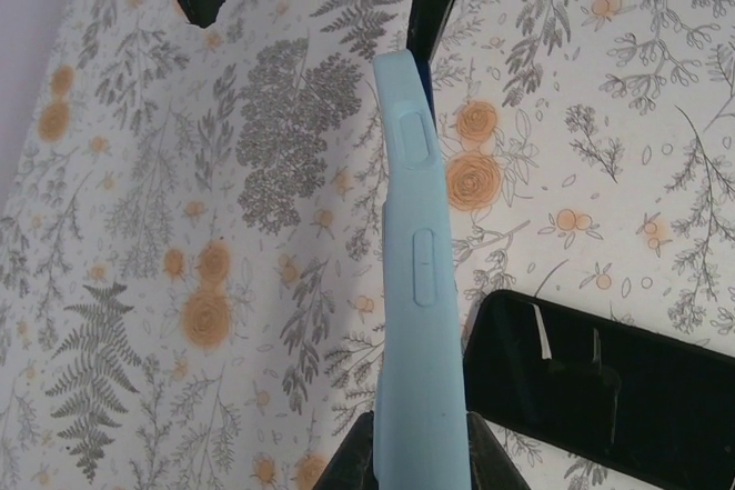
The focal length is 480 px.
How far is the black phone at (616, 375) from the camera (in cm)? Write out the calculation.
Actual span ≈ 7.5 cm
Edge pixels: (590, 459), (633, 326)
Apparent span = √((633 − 590)² + (459 − 326)²) = 140 px
Distance from the camera = focal length × actual span ÷ apparent span = 480 × 7.5 ÷ 140 = 25.7 cm
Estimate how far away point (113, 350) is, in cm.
38.5
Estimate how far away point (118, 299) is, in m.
0.390
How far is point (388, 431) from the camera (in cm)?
6.9
